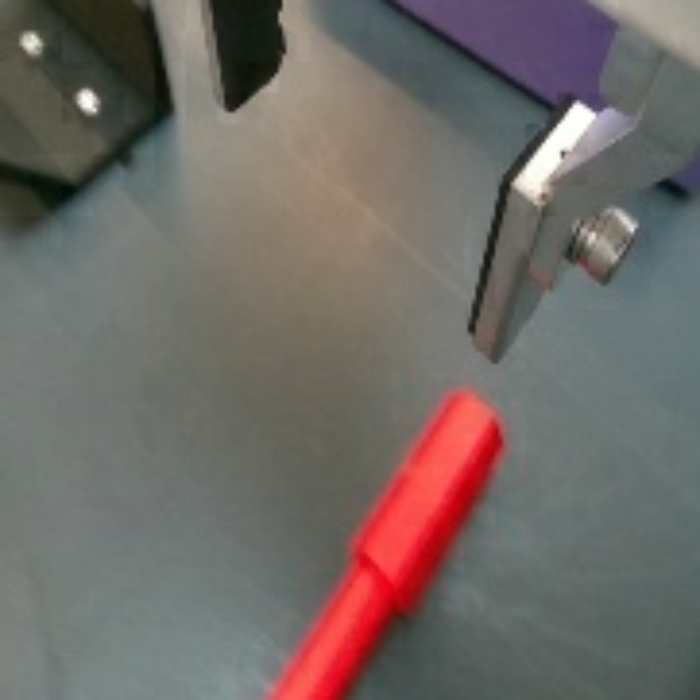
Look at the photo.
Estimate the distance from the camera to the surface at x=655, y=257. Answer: 255 millimetres.
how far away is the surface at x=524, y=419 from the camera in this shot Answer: 224 millimetres.
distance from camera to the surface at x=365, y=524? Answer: 208 millimetres.
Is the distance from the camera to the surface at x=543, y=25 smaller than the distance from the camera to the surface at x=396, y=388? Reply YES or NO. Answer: NO.
